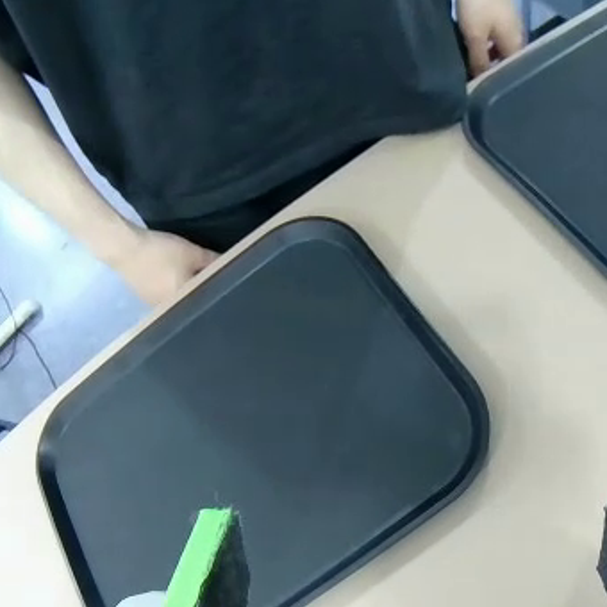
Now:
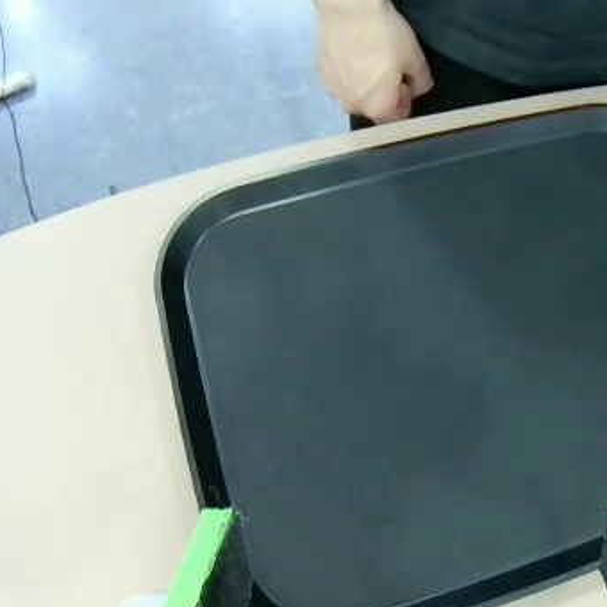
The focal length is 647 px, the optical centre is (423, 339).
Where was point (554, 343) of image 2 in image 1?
[270, 435]
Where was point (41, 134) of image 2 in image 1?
[59, 348]
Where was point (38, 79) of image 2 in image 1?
[41, 302]
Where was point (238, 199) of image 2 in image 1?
[70, 406]
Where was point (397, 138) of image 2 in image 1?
[150, 325]
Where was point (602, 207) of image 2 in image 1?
[294, 313]
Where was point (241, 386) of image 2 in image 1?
[99, 528]
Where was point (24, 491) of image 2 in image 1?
out of view
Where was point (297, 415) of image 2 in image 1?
[130, 537]
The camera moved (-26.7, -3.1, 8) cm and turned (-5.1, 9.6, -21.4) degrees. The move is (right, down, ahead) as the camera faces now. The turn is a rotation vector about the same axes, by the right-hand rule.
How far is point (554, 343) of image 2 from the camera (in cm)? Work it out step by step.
Match in image 1: (270, 435)
Lens distortion: small
With the camera's turn undone = (270, 435) rotated by (5.1, -9.6, 21.4) degrees = (138, 296)
Parallax in x = 138 - 554 = -416 px
Pixels from centre = 138 - 423 = -285 px
Depth = (focal length * move right - pixels from centre * move ahead) / parallax = (647 * (-26.7) - (-285) * 8) / (-416) = (-17274.9 - (-2280)) / (-416) = -14994.9 / (-416) = 36.0 cm
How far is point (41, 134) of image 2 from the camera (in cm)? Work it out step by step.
Match in image 1: (59, 348)
Lens distortion: too large to triangulate
Estimated depth ~ 139.4 cm
